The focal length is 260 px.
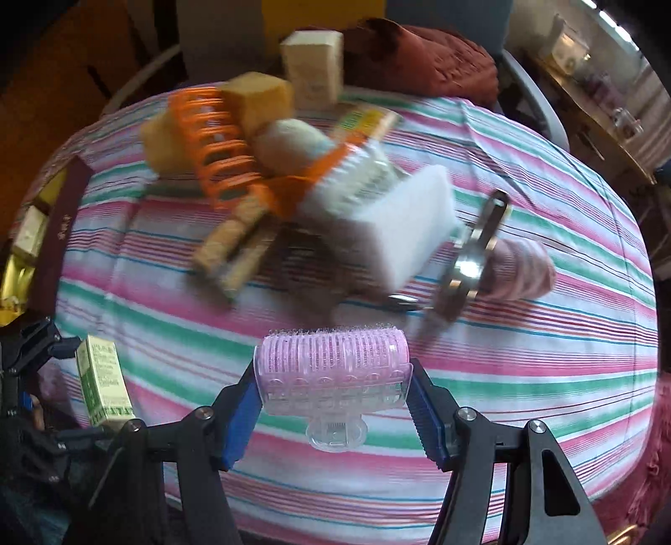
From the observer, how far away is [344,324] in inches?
8.77

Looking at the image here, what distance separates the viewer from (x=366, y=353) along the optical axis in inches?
4.16

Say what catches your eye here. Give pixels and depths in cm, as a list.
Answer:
- white block (399, 234): 20.3 cm
- pink hair roller (333, 368): 10.2 cm

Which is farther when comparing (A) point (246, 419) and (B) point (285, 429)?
(B) point (285, 429)

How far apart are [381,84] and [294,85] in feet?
0.454

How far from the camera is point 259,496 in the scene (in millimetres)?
180

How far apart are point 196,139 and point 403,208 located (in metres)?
0.209

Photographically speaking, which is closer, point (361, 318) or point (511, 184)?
point (361, 318)

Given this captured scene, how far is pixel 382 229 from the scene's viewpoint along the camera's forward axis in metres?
0.189

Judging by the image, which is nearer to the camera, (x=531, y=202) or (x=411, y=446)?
(x=411, y=446)

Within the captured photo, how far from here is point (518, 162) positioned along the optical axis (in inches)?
11.03

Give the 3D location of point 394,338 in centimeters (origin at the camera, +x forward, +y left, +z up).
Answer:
(11.1, -2.7, -2.0)

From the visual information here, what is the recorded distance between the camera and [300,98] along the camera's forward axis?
0.258 meters

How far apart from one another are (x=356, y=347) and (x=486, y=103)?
0.579 metres

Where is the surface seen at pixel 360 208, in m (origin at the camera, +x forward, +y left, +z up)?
(0.196, -0.021, 0.068)

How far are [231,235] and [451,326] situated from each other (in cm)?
22.1

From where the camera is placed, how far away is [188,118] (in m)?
0.183

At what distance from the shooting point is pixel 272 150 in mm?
237
